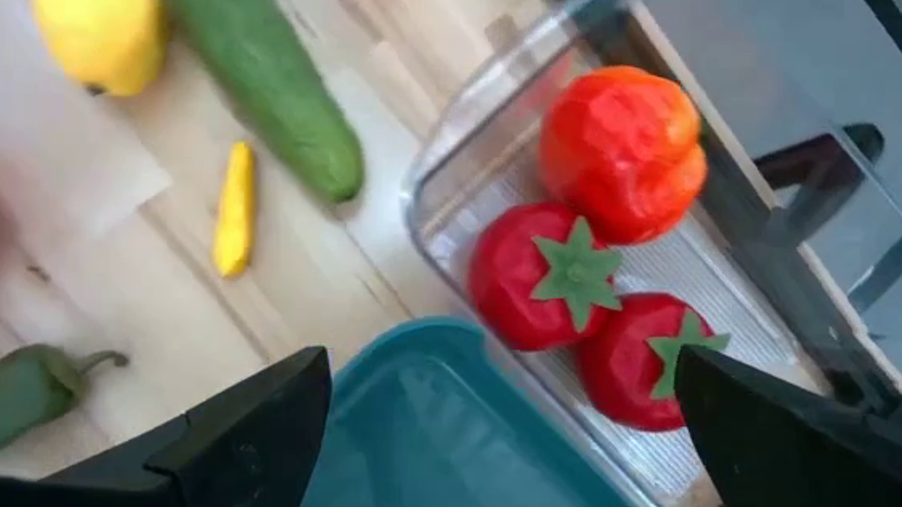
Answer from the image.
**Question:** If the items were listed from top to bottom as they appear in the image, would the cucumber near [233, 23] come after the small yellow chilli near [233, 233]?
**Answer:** no

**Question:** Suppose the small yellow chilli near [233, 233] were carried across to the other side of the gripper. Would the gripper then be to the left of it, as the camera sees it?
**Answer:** yes

